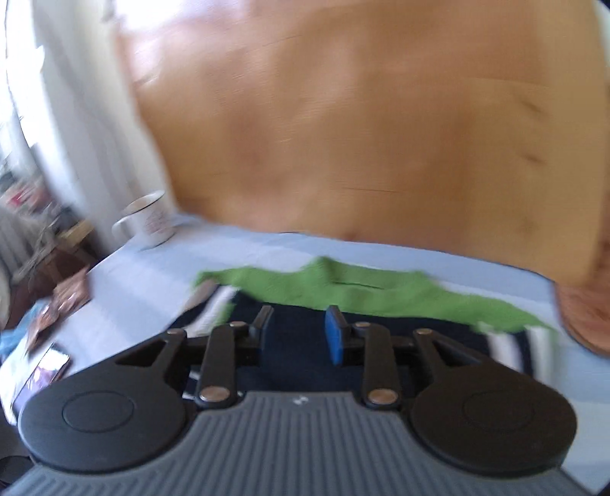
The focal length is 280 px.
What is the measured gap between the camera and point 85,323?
31.7 centimetres

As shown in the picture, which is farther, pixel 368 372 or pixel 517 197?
pixel 517 197

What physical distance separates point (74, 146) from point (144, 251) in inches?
13.74

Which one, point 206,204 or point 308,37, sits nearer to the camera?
point 308,37

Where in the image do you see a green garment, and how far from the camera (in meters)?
(381, 293), 0.261 meters

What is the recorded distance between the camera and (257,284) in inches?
11.90

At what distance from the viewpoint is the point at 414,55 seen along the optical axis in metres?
0.203

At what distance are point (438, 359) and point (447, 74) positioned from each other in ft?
0.827

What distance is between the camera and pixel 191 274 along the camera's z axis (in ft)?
1.244

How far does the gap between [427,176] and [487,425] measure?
276 mm

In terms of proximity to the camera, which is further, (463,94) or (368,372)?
(463,94)

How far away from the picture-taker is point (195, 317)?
27.5 cm

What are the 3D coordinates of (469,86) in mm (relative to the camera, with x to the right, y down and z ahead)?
(152, -151, 194)

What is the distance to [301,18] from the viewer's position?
226 mm

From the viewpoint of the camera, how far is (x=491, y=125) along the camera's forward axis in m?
0.204

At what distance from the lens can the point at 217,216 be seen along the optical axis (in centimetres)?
48.5

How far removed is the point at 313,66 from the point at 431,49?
125mm

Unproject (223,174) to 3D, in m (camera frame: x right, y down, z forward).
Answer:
(-0.126, -0.118, 0.418)
